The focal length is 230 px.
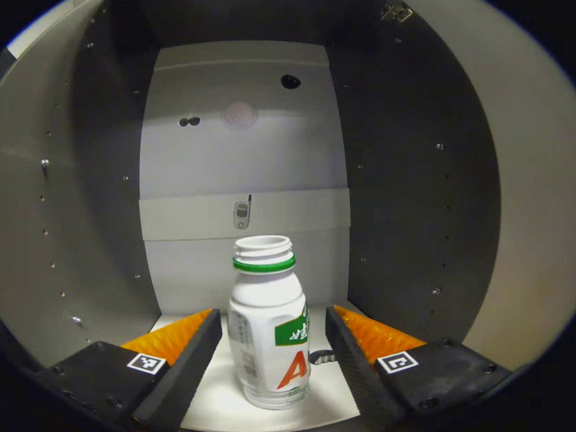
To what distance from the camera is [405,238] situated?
0.222m

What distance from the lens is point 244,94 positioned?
311mm

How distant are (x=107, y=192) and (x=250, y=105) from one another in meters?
0.260

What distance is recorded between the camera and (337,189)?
348 mm

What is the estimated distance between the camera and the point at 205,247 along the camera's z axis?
30.3 centimetres

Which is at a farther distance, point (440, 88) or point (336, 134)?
point (336, 134)

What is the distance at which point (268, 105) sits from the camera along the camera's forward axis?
32.2cm

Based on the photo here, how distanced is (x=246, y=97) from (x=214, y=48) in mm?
153

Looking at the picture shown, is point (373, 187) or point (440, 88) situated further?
point (373, 187)

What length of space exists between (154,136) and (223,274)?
0.265m

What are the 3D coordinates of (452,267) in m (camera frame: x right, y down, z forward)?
(0.146, 0.053, 0.153)

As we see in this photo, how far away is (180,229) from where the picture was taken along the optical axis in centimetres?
29.1

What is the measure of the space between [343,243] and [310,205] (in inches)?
3.58

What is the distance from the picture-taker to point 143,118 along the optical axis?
0.271 m

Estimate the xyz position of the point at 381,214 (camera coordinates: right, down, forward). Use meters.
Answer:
(0.119, -0.001, 0.267)

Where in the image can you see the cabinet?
[58, 230]

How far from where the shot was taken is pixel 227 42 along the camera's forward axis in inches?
11.43

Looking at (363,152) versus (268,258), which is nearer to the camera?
(268,258)
